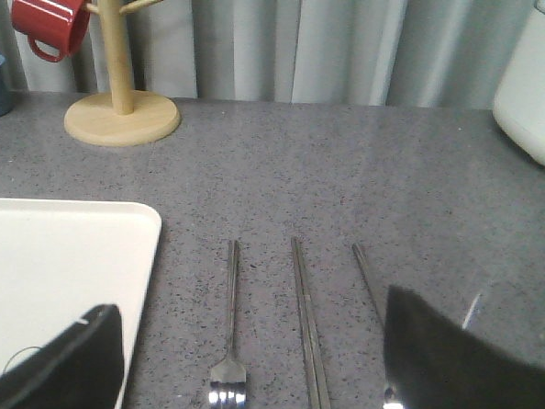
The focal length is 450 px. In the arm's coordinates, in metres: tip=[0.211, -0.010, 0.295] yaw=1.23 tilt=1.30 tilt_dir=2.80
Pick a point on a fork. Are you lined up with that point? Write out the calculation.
Fork: at (228, 374)
Where the gripper would land if lowered straight down: below the image
Gap right in the image: about -0.019 m
Gap up in the image: about 0.105 m
Image right, in the arm's axes = (cos(yaw), sin(yaw)) = (cos(1.23), sin(1.23)) = (0.334, 0.942)
Image up, in the arm's axes = (-sin(yaw), cos(yaw)) = (-0.942, 0.334)
Move = gap right * image right + gap up * image up = -0.019 * (0.334, 0.942) + 0.105 * (-0.942, 0.334) = (-0.105, 0.017) m
Target = tip + move = (0.211, -0.010) + (-0.105, 0.017) = (0.106, 0.007) m
Length of the move = sqrt((-0.105)^2 + 0.017^2) = 0.106 m
Lined up (within 0.02 m)? 0.106 >= 0.02, so no
